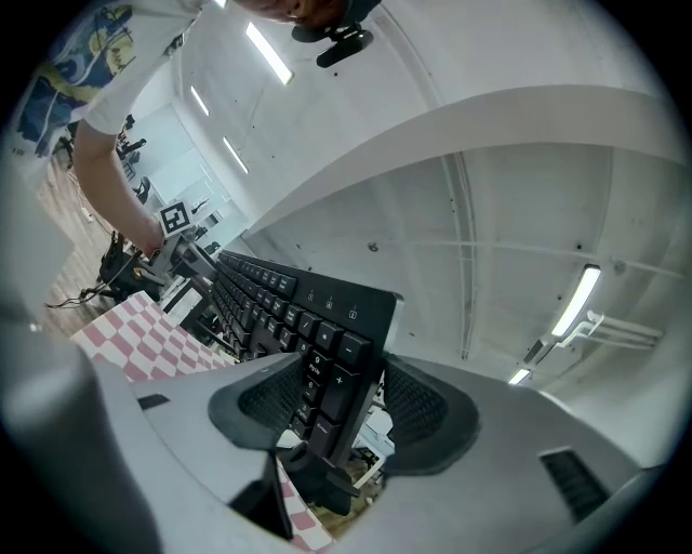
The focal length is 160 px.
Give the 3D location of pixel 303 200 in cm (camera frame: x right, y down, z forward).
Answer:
(-44.4, -84.3, 171.6)

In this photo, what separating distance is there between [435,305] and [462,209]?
2652 mm

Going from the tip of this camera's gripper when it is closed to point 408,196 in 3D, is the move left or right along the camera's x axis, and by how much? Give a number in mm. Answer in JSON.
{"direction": "right", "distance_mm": 1028}

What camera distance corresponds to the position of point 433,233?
2.508 meters

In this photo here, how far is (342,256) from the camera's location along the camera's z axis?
494.7 centimetres

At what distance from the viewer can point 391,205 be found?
264.1 centimetres

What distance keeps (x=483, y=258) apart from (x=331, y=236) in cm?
356.3

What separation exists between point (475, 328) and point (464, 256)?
2.165 metres

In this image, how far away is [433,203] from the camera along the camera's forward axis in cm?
214.9

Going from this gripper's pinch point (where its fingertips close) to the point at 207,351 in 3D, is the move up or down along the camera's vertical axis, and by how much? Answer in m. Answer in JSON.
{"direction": "down", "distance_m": 0.389}

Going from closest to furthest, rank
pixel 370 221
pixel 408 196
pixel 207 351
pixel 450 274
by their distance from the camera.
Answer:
pixel 207 351 → pixel 408 196 → pixel 450 274 → pixel 370 221

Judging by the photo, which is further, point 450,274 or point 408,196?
point 450,274

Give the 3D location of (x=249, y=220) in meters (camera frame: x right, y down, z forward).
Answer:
(-3.509, -2.093, 5.494)

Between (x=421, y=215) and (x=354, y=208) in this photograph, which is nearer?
(x=421, y=215)

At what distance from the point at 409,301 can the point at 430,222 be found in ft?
8.509

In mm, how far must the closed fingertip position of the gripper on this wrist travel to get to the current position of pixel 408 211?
2902

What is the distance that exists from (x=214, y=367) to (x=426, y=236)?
314.0 centimetres

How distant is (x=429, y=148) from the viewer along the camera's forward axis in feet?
2.088

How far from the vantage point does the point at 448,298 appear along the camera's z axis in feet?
10.766

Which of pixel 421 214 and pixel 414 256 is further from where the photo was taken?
pixel 414 256

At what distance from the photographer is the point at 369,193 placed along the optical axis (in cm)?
279.0

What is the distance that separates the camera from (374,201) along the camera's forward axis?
2.846 meters

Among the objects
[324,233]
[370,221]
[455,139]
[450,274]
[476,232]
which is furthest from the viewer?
[324,233]

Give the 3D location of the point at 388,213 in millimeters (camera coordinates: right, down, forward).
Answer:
(832, -1136, 2824)

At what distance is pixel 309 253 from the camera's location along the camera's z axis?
19.331ft

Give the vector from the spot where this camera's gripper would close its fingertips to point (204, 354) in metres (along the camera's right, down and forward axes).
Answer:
(-0.766, 0.386, 0.600)

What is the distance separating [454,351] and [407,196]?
5126mm
